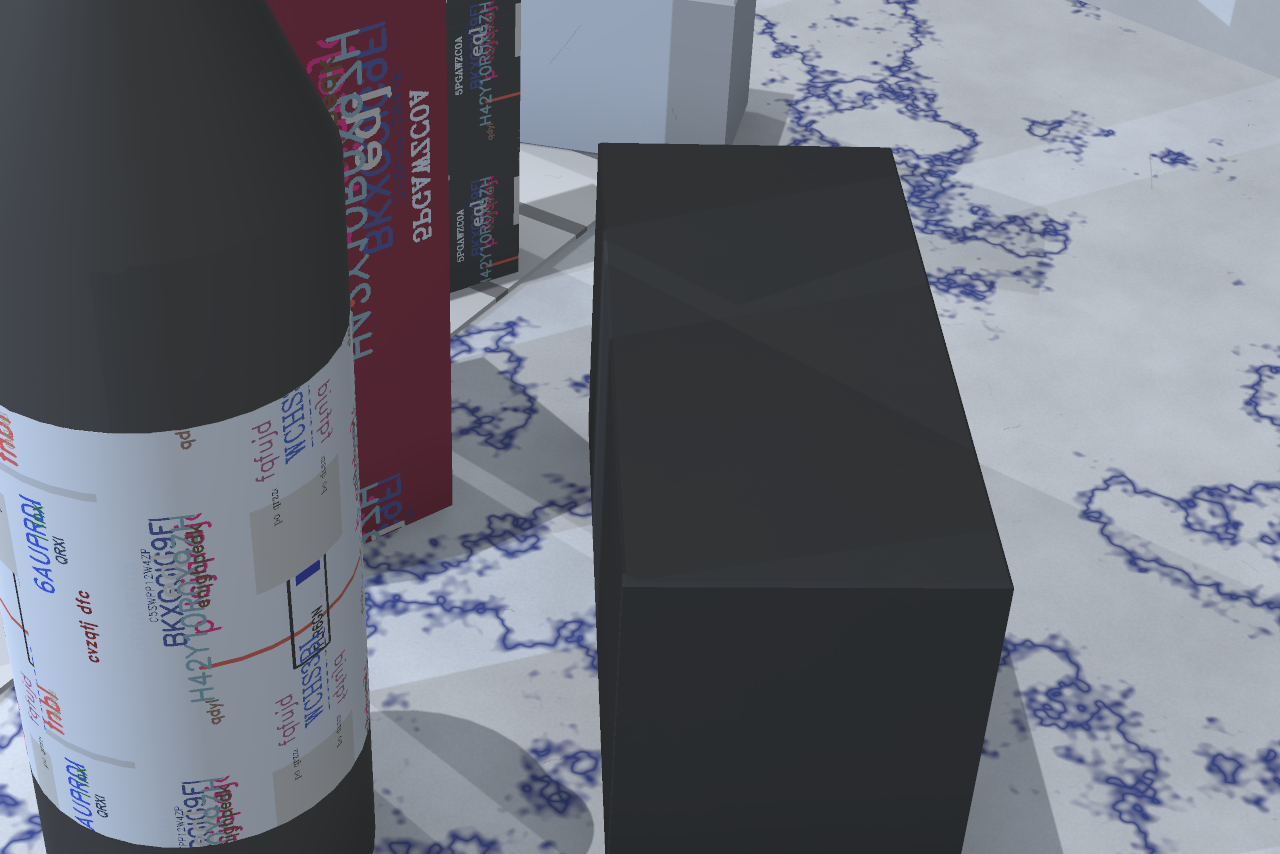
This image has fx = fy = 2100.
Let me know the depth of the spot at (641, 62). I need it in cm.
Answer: Maybe 73.8 cm.
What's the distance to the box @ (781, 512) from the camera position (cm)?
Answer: 45.0 cm, roughly.
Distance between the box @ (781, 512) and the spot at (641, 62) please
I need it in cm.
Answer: They're about 32.4 cm apart.
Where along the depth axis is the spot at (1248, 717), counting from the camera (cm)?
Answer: Somewhere near 54.7 cm.
